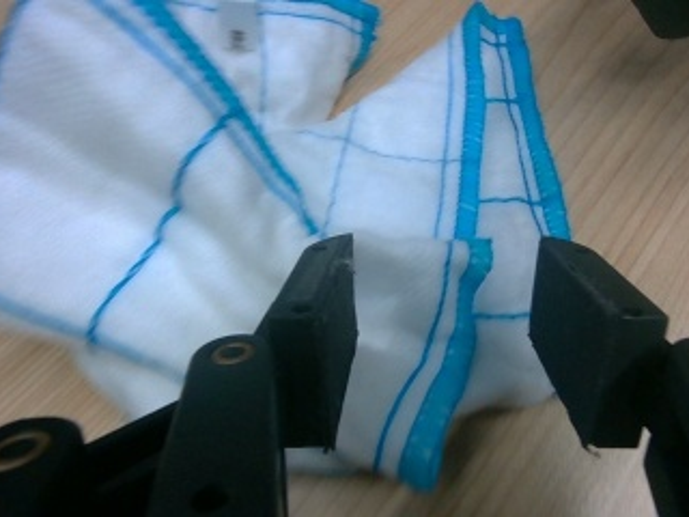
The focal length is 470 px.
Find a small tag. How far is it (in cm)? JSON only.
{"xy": [240, 22], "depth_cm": 15.9}
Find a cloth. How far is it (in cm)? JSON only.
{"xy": [160, 166], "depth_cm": 13.9}
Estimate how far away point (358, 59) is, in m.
0.19
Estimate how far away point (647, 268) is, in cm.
13.9
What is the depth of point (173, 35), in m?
0.14
